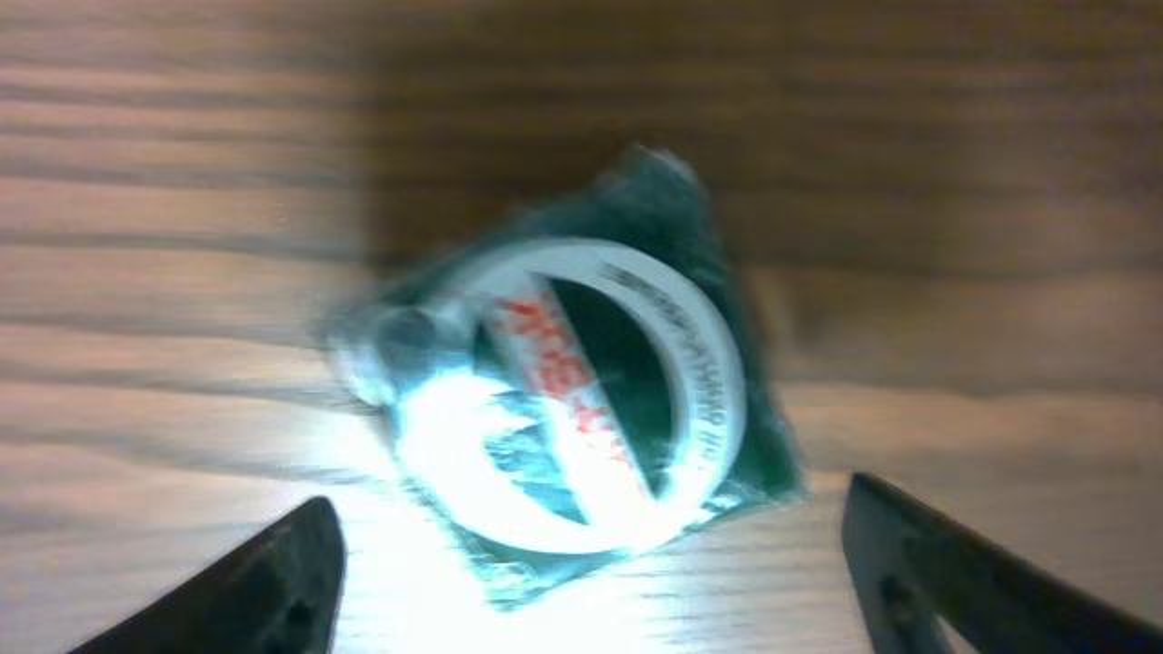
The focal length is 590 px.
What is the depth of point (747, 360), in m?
0.097
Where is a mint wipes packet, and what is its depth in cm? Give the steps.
Position in the image: (555, 356)
Edge pixels: (503, 231), (624, 556)
Size in pixels = √((624 - 503)² + (556 - 231)²) = 347 px
Actual size ≈ 5.7 cm
Depth = focal length · actual size / size in pixels = 590 · 5.7 / 347 = 9.7 cm
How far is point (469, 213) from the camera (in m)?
0.112
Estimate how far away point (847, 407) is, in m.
0.127
